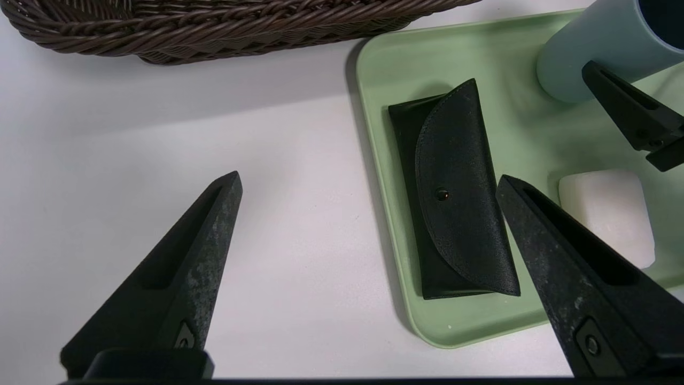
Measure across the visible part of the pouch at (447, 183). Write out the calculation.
Physical size ≈ 16.0 cm
Endpoints: (429, 97), (471, 294)
Size in the image = √((471 − 429)² + (294 − 97)²) = 201 px
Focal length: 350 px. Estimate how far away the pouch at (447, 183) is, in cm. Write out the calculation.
Depth = focal length × physical size / size in the image = 350 × 16.0 / 201 = 27.9 cm
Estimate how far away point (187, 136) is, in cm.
28.1
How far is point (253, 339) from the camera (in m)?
0.268
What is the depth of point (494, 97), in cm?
31.5
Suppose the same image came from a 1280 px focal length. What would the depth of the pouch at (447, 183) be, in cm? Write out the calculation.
Depth = focal length × physical size / size in the image = 1280 × 16.0 / 201 = 101.9 cm
